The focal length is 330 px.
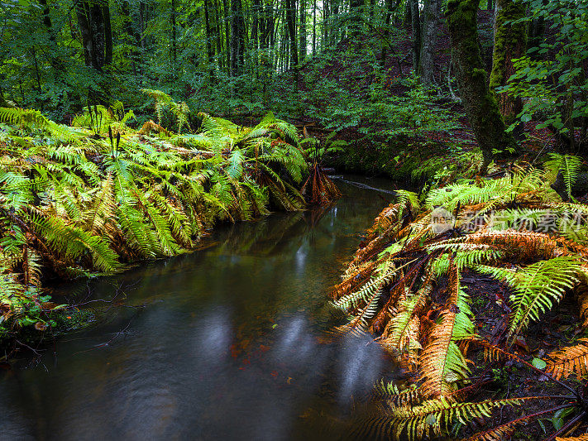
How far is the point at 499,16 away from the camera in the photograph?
5.17 metres

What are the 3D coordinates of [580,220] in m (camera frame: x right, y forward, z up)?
(1.93, 2.27, 0.00)

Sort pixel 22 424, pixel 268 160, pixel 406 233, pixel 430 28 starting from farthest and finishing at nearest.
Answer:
pixel 430 28, pixel 268 160, pixel 406 233, pixel 22 424

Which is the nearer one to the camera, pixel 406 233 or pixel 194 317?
pixel 194 317

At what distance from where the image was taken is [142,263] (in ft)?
11.8

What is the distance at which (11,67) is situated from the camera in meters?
6.18

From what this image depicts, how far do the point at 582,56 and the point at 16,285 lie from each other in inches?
187

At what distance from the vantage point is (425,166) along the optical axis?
714 cm

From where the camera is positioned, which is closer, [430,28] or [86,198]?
[86,198]

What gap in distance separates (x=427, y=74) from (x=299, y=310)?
10.3m

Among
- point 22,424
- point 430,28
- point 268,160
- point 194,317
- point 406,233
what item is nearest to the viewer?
point 22,424

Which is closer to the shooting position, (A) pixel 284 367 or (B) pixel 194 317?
(A) pixel 284 367

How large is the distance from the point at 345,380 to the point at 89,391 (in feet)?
4.68

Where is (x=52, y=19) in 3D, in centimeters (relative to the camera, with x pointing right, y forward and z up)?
(-442, 584, 367)

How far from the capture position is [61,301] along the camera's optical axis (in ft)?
8.69

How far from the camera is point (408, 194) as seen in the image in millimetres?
3305

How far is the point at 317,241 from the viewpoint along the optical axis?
464 centimetres

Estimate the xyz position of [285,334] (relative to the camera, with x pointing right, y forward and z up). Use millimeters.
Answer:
(-63, 2366, -826)

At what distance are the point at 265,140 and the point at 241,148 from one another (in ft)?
1.72

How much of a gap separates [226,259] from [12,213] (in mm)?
2026

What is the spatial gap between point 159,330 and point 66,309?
77 centimetres

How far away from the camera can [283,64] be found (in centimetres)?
2710

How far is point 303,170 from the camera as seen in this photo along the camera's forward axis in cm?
674
